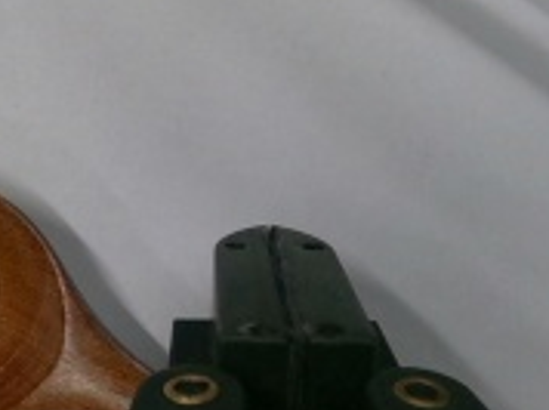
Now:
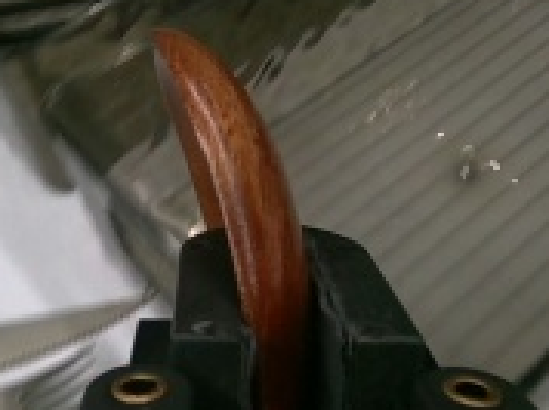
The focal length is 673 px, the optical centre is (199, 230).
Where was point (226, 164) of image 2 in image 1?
moved
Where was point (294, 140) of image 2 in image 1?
out of view
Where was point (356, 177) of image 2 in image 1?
out of view
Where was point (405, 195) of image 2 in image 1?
out of view
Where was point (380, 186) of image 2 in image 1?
out of view
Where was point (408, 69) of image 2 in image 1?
out of view
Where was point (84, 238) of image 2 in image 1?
out of view
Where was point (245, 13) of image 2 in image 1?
out of view
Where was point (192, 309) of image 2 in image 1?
on the gripper
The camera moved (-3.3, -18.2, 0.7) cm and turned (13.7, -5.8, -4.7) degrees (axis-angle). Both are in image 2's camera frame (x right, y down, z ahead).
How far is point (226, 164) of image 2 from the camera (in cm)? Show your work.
Same point in image 1: it moved, so can't triangulate
Depth ≈ 8.3 cm
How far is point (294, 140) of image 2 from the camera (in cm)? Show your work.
Same point in image 1: out of view, so can't triangulate
Depth ≈ 28.5 cm
